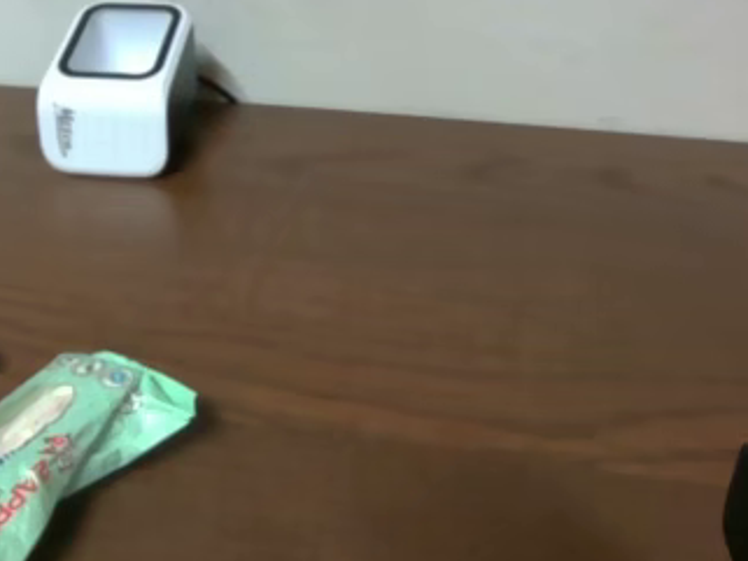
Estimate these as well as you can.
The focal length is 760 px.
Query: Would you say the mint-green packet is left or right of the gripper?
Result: left
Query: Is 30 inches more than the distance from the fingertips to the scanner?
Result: Yes.
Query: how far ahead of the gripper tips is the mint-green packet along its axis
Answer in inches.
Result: 5.3
